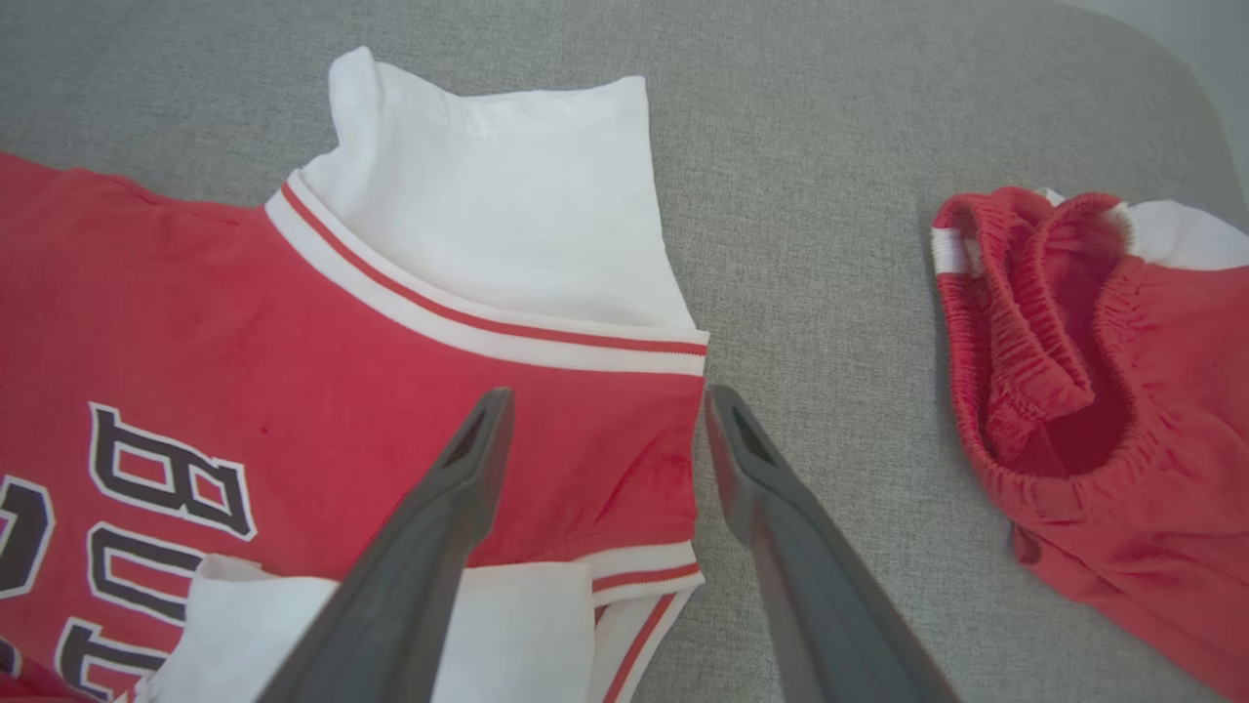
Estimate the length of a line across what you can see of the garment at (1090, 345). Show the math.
Actual size ~ 14.0 cm
Opposite edges: (1090, 193), (1090, 603)
Apparent size = 603 - 193 = 410 px
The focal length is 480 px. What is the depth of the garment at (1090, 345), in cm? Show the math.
Depth = focal length * actual size / apparent size = 480 * 14.0 / 410 = 16.4 cm
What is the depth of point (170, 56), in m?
0.186
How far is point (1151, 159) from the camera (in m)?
0.227
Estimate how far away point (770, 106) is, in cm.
20.2
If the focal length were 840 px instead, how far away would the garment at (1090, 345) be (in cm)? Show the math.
Depth = focal length * actual size / apparent size = 840 * 14.0 / 410 = 28.7 cm
